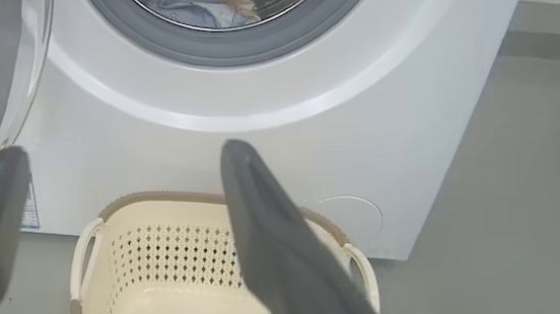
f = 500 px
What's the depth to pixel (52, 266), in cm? 65.6 cm.
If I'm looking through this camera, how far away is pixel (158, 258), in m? 0.651 m.
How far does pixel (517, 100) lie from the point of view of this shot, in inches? 51.0 in.
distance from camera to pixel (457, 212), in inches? 36.1 in.
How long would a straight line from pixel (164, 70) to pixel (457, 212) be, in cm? 57.1 cm.
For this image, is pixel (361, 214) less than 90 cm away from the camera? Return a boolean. True
